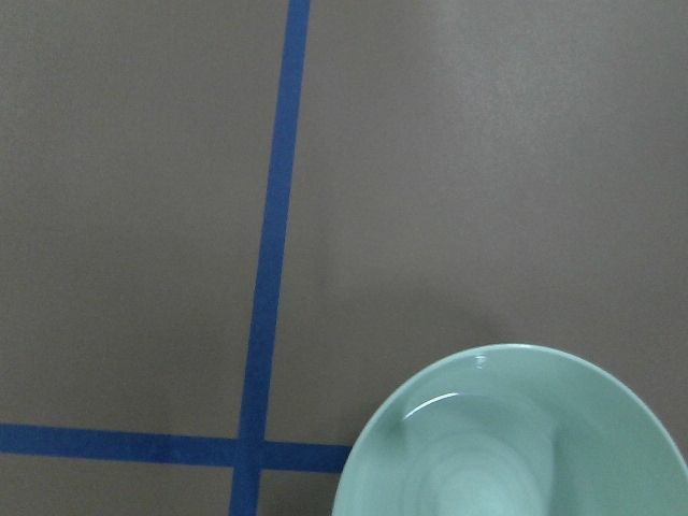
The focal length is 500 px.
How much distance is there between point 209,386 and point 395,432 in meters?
0.071

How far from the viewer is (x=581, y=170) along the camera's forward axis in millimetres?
230

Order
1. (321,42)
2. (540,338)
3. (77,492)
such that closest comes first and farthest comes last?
1. (77,492)
2. (540,338)
3. (321,42)

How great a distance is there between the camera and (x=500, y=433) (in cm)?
19.2

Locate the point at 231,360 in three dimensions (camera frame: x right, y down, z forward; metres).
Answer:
(-0.043, 0.038, 0.191)

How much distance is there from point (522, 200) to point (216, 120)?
0.138 m

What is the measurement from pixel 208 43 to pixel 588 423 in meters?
0.220

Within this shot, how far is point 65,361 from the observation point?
0.602 ft

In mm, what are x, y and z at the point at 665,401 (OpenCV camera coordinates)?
(134, 59, 208)

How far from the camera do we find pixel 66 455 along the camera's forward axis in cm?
17.6

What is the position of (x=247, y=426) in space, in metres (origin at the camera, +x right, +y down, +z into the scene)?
(-0.036, 0.061, 0.186)

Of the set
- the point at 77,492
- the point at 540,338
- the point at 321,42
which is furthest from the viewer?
the point at 321,42

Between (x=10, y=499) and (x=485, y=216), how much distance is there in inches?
8.24

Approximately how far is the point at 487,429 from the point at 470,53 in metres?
0.171

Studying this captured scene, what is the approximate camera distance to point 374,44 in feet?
0.764

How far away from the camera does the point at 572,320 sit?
0.695 feet

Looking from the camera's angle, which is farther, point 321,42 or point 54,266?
point 321,42

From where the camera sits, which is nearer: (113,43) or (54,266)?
(54,266)

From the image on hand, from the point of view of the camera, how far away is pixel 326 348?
0.644ft

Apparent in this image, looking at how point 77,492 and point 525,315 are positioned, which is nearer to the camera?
point 77,492

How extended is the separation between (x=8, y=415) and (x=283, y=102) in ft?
0.528

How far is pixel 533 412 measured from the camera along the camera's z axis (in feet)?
0.625

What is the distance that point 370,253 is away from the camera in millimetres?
208
